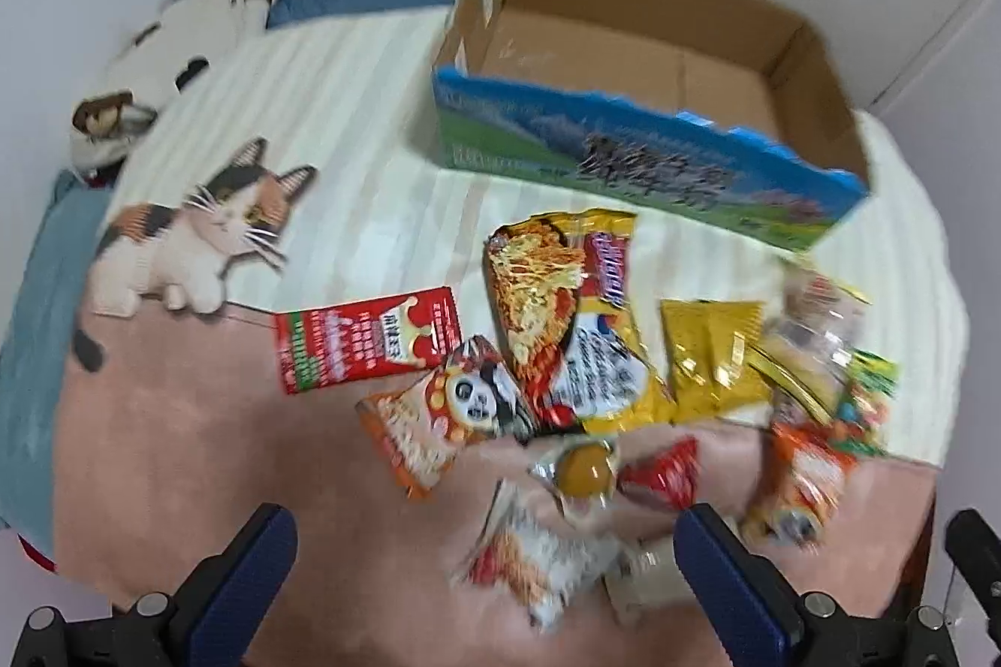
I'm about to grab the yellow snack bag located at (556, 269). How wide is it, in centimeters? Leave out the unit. 9.1
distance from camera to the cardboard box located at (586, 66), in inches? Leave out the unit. 14.6
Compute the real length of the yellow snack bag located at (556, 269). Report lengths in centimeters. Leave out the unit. 16.3
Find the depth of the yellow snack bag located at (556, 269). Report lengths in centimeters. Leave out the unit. 31.4
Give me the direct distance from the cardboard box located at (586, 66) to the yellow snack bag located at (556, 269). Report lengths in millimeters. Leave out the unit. 237
